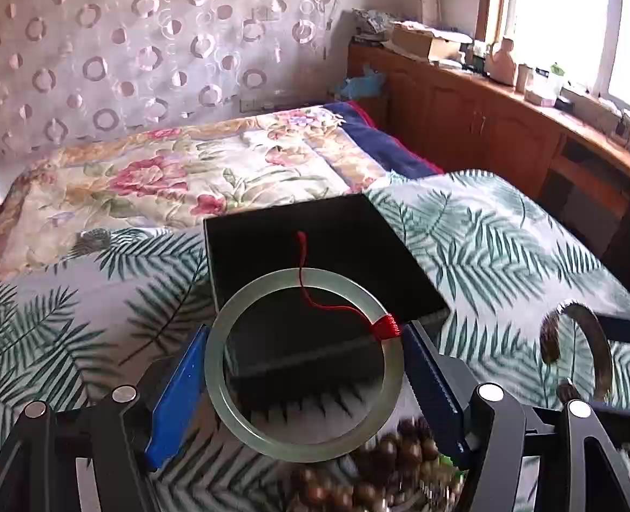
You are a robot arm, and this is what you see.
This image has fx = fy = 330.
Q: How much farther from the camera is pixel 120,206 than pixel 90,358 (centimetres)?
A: ~60.6 centimetres
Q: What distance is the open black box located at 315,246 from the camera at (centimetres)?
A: ~27.1 centimetres
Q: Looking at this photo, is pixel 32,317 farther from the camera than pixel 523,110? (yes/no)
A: no
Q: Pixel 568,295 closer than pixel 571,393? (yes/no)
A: no
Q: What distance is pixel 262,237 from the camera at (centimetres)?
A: ~25.2 centimetres
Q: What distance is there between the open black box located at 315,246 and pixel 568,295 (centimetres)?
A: ~26.2 centimetres
